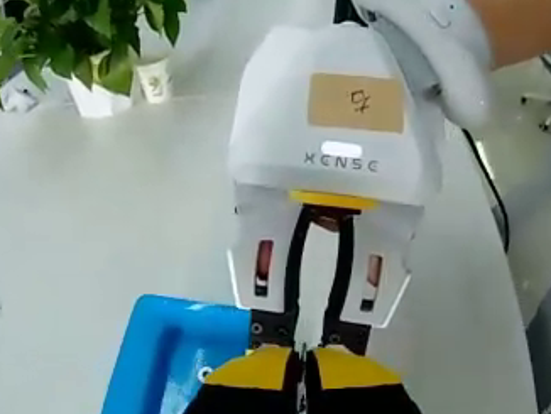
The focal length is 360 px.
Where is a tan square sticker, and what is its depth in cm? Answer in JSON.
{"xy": [354, 102], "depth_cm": 9.2}
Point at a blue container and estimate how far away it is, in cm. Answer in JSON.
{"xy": [178, 338], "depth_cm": 28.8}
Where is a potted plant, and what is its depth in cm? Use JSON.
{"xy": [76, 29], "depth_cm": 42.9}
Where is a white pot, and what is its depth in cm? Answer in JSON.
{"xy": [95, 102], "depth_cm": 55.2}
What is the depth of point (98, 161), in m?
0.480
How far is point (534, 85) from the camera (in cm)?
223.5
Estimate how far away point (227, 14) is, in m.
1.004
